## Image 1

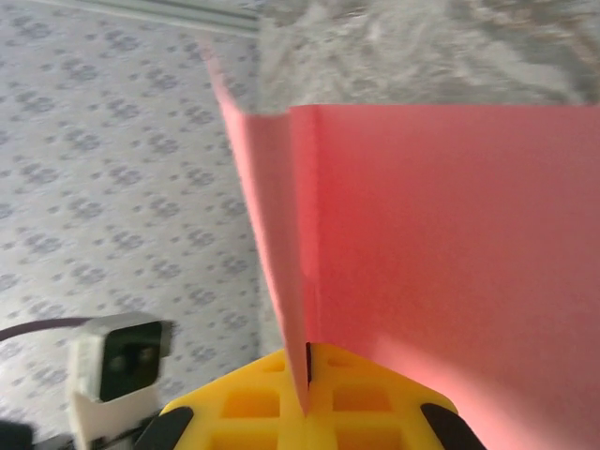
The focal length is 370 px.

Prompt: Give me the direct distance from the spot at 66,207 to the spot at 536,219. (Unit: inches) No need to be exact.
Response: 26 in

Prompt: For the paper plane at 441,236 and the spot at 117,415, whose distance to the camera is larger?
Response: The spot at 117,415

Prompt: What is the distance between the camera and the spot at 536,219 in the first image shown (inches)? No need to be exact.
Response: 6 in

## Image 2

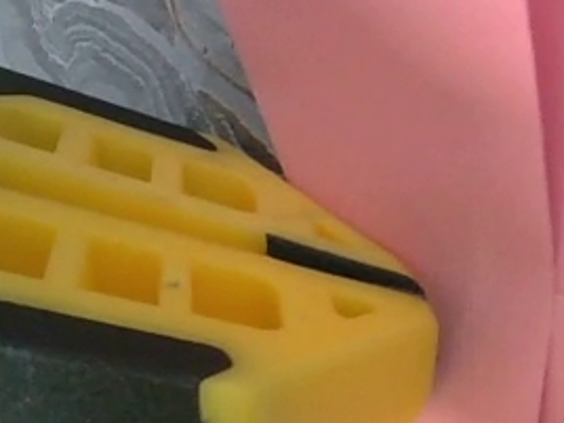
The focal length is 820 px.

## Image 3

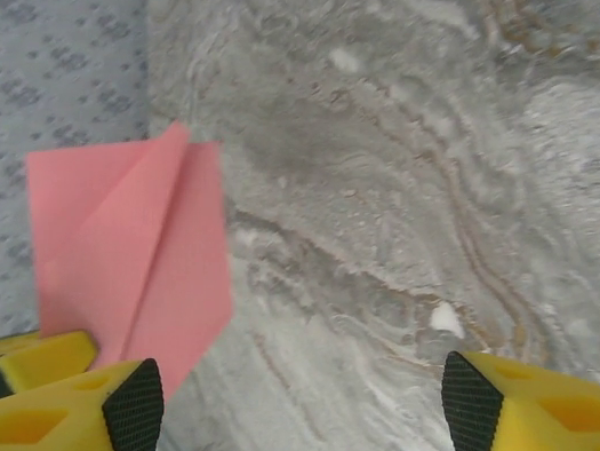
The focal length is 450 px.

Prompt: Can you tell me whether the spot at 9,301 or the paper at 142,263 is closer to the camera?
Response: The paper at 142,263

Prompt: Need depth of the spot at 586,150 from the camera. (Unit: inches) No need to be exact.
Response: 7 in

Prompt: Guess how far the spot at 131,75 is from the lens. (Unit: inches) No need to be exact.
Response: 27 in

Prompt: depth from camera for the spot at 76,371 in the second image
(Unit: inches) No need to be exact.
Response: 3 in

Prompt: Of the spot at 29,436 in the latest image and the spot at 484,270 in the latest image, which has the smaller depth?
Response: The spot at 29,436 in the latest image

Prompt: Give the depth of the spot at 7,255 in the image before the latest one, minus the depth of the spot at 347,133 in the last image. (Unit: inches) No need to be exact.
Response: -9 in

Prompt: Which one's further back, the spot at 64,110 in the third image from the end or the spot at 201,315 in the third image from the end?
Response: The spot at 201,315 in the third image from the end

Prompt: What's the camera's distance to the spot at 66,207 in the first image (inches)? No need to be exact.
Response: 24 in

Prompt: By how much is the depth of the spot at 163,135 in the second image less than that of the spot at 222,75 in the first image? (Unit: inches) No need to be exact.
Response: 22 in

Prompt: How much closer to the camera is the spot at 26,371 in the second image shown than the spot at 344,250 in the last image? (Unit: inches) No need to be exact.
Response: 10 in

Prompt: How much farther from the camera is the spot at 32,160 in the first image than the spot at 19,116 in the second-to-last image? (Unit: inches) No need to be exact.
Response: 19 in

